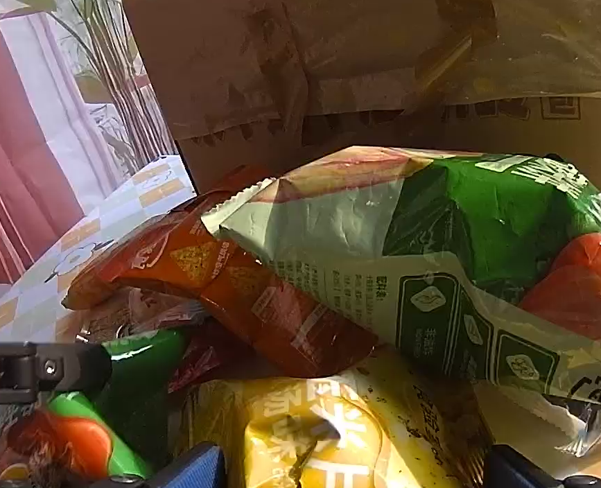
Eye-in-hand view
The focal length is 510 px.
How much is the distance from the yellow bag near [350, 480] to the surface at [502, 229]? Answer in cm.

8.1

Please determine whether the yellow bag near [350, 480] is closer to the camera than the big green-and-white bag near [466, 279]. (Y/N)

Y

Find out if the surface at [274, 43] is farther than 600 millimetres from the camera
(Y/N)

N

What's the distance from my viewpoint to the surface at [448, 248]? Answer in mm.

149

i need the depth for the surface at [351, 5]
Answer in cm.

25.2

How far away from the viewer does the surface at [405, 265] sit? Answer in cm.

15.7

